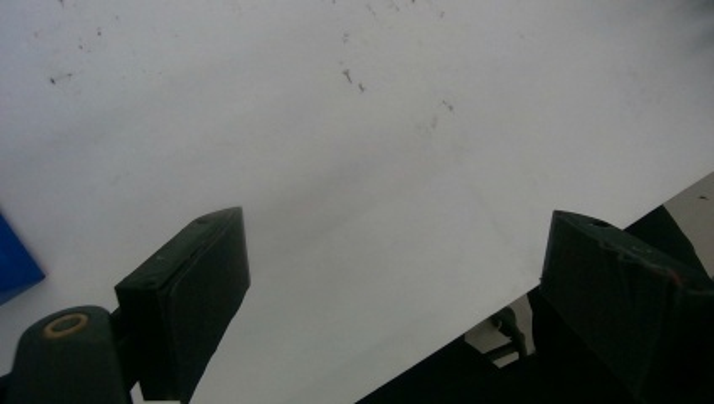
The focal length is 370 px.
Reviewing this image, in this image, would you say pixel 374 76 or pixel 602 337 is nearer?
pixel 602 337

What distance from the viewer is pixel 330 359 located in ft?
0.67

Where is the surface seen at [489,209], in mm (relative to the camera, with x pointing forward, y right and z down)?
(218, 79, 4)

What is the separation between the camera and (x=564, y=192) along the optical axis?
227 mm

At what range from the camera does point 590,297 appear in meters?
0.08

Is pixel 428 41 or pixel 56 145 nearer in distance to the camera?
pixel 56 145

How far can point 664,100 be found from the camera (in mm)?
238

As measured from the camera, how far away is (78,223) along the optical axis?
17.9cm

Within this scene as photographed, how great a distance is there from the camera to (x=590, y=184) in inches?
9.07

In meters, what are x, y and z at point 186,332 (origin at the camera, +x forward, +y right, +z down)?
(0.067, -0.032, 0.024)

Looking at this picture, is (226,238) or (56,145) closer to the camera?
(226,238)

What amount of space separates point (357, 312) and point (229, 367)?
0.243ft

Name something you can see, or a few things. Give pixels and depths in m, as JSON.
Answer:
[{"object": "bare sheet", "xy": [354, 152], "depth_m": 0.203}]

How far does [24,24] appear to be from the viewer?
17.4 centimetres

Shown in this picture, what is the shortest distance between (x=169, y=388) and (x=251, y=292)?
133 mm

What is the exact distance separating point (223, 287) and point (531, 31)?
0.23 m

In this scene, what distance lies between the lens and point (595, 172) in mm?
231

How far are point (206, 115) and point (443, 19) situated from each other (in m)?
0.14
